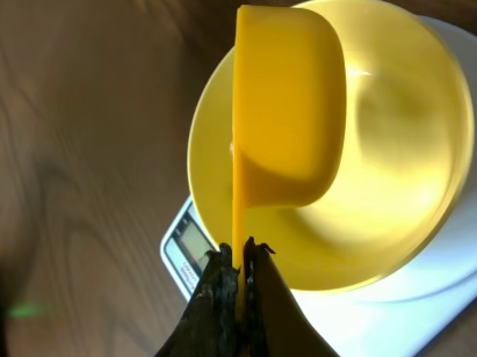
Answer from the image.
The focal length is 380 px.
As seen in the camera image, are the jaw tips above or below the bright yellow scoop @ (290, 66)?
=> below
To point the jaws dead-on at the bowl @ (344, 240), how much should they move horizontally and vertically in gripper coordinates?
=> right: 51 millimeters, then down: 36 millimeters
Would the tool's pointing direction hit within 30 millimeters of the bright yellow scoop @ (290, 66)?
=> nope
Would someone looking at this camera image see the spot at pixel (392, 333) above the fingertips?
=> nope
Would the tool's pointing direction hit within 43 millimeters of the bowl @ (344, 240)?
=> nope
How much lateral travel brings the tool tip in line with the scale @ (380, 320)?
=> right: 70 millimeters
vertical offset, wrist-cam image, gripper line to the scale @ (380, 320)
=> down: 74 millimeters
